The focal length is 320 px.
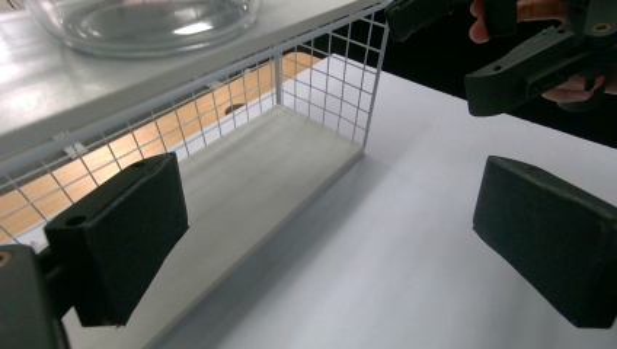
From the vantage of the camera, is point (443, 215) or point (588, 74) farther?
point (443, 215)

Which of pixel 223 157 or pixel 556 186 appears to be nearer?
pixel 556 186

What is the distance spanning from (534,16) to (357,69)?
1.365ft

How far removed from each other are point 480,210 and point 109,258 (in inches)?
3.75

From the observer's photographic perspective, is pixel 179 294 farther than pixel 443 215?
No

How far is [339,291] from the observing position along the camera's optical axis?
11.32 inches

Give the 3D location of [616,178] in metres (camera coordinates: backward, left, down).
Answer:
(-0.406, -0.398, 0.004)

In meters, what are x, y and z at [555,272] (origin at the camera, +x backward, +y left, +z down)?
(-0.070, -0.055, 0.022)

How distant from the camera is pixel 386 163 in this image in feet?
1.35

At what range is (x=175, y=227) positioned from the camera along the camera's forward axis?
0.09 m

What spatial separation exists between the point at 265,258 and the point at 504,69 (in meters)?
0.25

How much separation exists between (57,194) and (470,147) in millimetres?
532

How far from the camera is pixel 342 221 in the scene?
34.4 cm

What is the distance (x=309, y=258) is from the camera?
1.020 ft

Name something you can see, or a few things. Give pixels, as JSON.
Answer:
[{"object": "bowl", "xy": [147, 22]}]

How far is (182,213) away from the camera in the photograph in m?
0.09

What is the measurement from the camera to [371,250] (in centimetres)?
31.9

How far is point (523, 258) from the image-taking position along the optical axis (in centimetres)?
7.9
